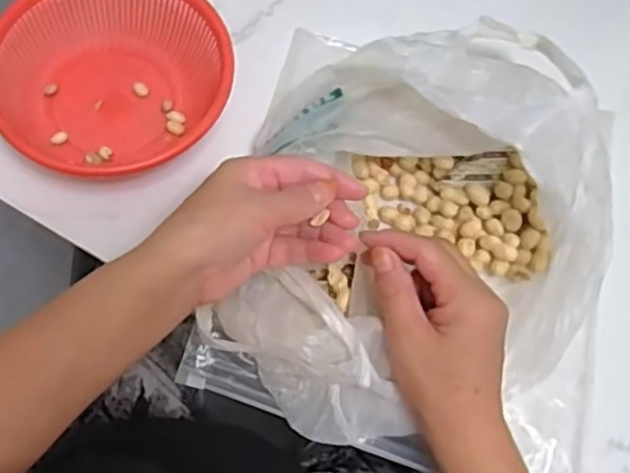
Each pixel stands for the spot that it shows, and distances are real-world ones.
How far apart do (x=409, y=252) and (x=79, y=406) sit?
0.213m

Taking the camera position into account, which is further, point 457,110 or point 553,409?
point 553,409

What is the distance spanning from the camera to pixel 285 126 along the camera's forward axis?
457 millimetres

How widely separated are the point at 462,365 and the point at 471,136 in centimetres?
15.2

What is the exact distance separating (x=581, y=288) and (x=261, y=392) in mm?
203

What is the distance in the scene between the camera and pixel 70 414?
0.347 meters

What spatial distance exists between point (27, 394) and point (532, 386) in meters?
0.305

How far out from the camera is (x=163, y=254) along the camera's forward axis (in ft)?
1.136

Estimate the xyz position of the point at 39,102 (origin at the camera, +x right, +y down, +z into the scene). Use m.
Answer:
(-0.215, -0.105, 0.467)

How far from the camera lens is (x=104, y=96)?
0.482 metres

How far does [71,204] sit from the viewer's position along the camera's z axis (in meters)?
0.446

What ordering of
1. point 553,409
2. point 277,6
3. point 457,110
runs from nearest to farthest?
point 457,110 → point 553,409 → point 277,6

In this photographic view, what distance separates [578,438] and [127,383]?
345mm

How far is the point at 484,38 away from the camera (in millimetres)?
471

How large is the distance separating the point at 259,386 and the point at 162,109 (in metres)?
0.216

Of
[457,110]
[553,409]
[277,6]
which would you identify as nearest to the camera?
[457,110]

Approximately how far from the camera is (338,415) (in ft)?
1.350

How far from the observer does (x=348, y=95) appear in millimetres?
458

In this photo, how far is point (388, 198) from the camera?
49.1 cm

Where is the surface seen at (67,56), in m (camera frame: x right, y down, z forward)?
(-0.198, -0.145, 0.481)

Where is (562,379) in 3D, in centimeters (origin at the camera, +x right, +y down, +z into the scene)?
(14.8, 8.7, 46.1)
